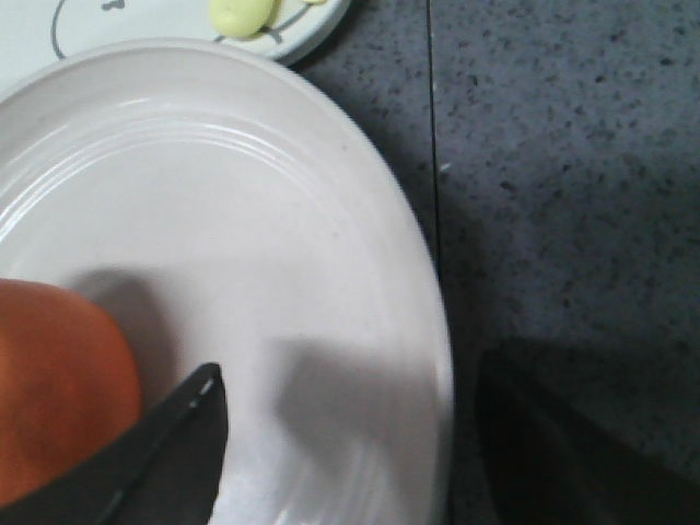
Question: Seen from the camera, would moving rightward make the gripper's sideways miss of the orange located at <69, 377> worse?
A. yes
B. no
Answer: A

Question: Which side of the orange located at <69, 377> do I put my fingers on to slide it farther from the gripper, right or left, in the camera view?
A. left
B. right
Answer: B

